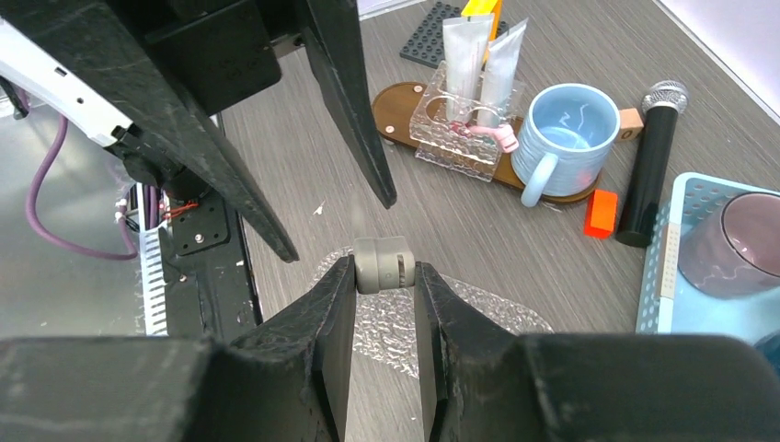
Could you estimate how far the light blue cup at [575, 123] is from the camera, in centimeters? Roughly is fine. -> The camera is 47 cm from the light blue cup at [575, 123].
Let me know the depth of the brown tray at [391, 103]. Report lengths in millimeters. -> That's 548 mm.
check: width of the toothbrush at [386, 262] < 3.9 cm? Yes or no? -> Yes.
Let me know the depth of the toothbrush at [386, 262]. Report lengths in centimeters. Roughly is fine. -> It's about 14 cm away.
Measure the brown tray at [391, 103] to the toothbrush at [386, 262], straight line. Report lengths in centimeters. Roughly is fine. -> Close to 45 cm.
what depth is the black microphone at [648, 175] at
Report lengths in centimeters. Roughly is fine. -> Around 46 cm.
